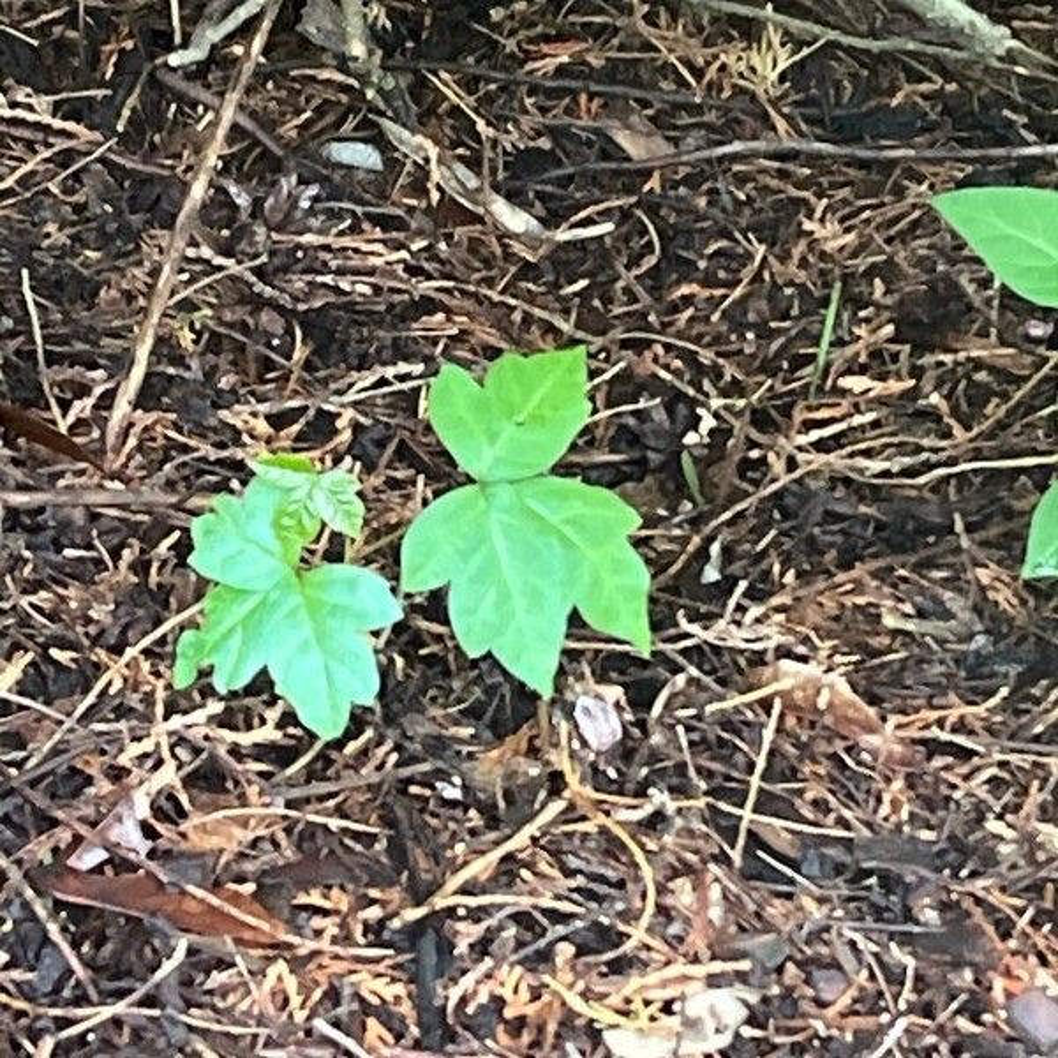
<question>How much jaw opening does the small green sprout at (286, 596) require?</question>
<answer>0.060m</answer>
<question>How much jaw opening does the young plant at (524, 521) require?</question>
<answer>0.065m</answer>
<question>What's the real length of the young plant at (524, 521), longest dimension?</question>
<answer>0.096m</answer>
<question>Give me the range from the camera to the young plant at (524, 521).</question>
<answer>0.706m</answer>
